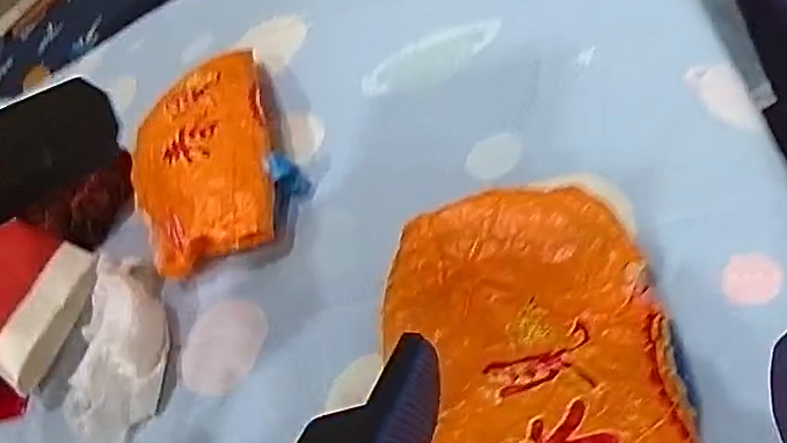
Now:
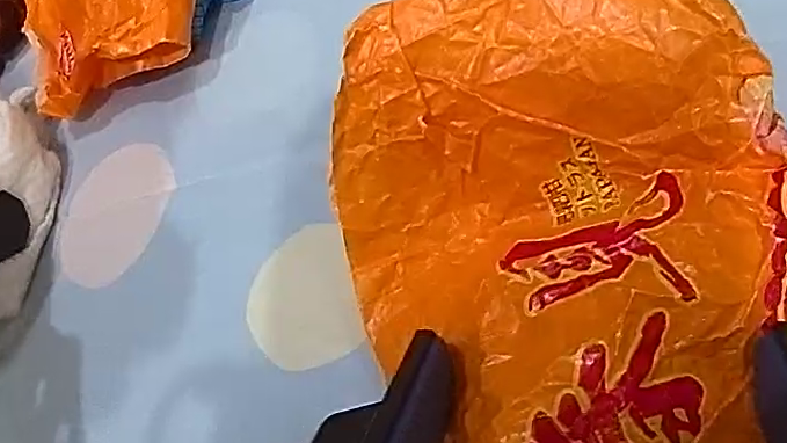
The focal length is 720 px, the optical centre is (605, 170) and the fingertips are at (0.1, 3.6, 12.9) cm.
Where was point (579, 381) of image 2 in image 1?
[529, 436]
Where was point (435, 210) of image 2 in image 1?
[443, 340]
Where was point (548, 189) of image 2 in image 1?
[511, 330]
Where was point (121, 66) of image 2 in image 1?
[222, 245]
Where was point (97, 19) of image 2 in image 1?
[204, 211]
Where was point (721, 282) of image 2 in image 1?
[617, 381]
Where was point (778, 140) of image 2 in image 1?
[648, 298]
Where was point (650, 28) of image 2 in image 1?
[573, 234]
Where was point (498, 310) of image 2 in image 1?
[479, 397]
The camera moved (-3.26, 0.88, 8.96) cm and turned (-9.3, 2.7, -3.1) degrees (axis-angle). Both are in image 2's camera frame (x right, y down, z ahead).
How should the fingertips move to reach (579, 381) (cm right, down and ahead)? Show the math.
In image 1: (529, 436)
Lens distortion: too large to triangulate
Depth ≈ 10.4 cm
Right of the camera = (x - centre x) · depth / focal length = (579 - 605) · 10.4 / 720 = -0.4 cm
Down from the camera = (y - centre y) · depth / focal length = (381 - 170) · 10.4 / 720 = 3.0 cm
From the fingertips = (right, down, depth) - fingertips = (-0.4, 3.0, 10.4) - (0.1, 3.6, 12.9) = (-0.5, -0.6, -2.5) cm
Between the fingers? maybe
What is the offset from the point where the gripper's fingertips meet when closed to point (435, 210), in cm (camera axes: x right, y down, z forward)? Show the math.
In image 1: (443, 340)
Lens distortion: too large to triangulate
Depth ≈ 12.4 cm
Right of the camera = (x - centre x) · depth / focal length = (435 - 605) · 12.4 / 720 = -2.9 cm
Down from the camera = (y - centre y) · depth / focal length = (210 - 170) · 12.4 / 720 = 0.7 cm
From the fingertips = (right, down, depth) - fingertips = (-2.9, 0.7, 12.4) - (0.1, 3.6, 12.9) = (-3.0, -2.9, -0.5) cm
Between the fingers? no
